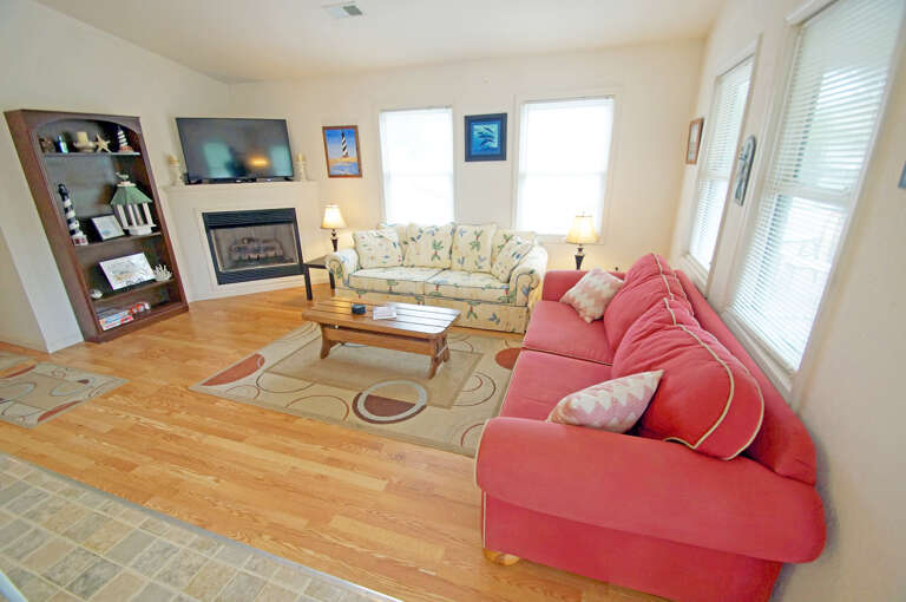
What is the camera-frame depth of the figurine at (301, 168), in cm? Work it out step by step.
Edges: (299, 151), (302, 181)
Physical size across the line of sight ≈ 38.0 cm
Size in the image = sqrt((302 - 299)^2 + (181 - 151)^2) = 30 px
Focal length ≈ 380 px
Depth = focal length * physical size / size in the image = 380 * 38.0 / 30 = 481.3 cm
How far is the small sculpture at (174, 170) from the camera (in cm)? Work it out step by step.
Edges: (171, 154), (179, 186)
Physical size across the line of sight ≈ 35.2 cm
Size in the image = sqrt((179 - 171)^2 + (186 - 154)^2) = 33 px
Depth = focal length * physical size / size in the image = 380 * 35.2 / 33 = 405.3 cm
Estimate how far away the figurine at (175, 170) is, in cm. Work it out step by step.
Edges: (171, 154), (179, 186)
Physical size across the line of sight ≈ 35.2 cm
Size in the image = sqrt((179 - 171)^2 + (186 - 154)^2) = 33 px
Depth = focal length * physical size / size in the image = 380 * 35.2 / 33 = 405.3 cm
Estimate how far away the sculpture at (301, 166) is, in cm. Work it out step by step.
Edges: (299, 151), (302, 181)
Physical size across the line of sight ≈ 38.0 cm
Size in the image = sqrt((302 - 299)^2 + (181 - 151)^2) = 30 px
Depth = focal length * physical size / size in the image = 380 * 38.0 / 30 = 481.3 cm
